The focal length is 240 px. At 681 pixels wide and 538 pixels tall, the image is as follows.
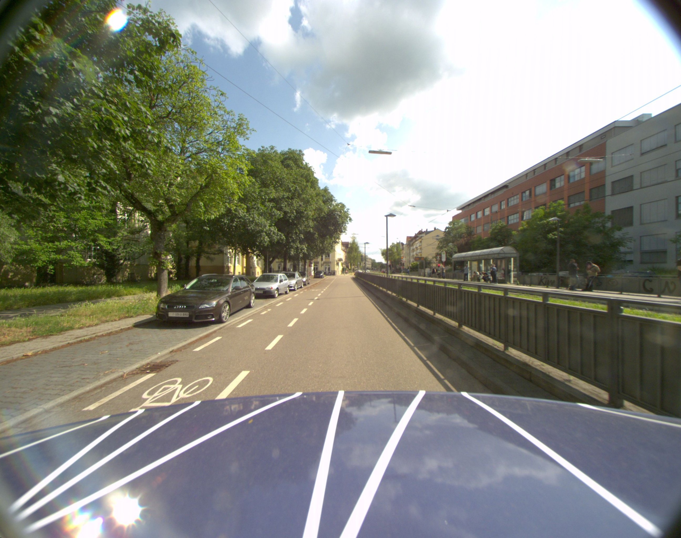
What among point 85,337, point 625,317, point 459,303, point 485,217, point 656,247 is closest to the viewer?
point 459,303

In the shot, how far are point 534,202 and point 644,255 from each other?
2142cm

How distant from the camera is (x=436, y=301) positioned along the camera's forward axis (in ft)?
20.3

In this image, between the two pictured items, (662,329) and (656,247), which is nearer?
(662,329)

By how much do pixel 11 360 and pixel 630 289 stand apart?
21.4 m

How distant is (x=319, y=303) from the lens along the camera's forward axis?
38.8ft

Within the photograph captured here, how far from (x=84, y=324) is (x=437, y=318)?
31.5ft

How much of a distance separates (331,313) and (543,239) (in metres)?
32.5

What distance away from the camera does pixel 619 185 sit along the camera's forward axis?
3411 centimetres

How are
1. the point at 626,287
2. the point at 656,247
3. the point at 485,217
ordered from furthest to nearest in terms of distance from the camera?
1. the point at 485,217
2. the point at 656,247
3. the point at 626,287

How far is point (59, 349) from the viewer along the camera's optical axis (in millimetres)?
5025

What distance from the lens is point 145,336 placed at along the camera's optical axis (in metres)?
6.20

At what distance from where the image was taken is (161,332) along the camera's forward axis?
6.61 meters

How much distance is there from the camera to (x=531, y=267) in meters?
32.5

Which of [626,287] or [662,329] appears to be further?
[626,287]

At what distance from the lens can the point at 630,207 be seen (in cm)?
3300

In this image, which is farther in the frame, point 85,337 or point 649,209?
point 649,209

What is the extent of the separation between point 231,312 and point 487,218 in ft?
241

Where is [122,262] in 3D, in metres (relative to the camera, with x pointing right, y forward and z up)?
(-26.14, 28.55, 1.06)

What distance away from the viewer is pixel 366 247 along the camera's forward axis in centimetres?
2889

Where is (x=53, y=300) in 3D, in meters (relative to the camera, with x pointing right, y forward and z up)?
(-11.69, 9.70, -1.18)

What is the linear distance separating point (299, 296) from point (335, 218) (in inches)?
545

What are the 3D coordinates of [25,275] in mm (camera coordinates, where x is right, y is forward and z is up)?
(-26073, 19732, -355)
